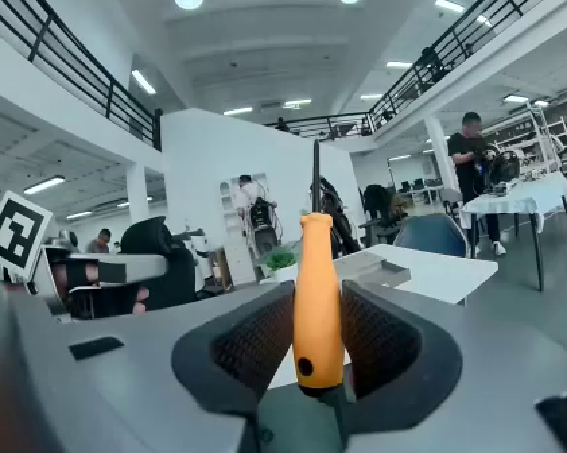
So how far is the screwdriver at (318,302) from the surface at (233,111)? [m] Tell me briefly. ~8.20 m
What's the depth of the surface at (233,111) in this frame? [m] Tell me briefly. Depth: 6.82 m.
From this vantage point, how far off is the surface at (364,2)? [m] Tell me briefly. Maybe 2.90 m.
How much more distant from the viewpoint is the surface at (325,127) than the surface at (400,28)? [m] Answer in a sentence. The gap is 2.56 m.
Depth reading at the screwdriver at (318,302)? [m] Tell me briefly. Depth: 0.11 m.
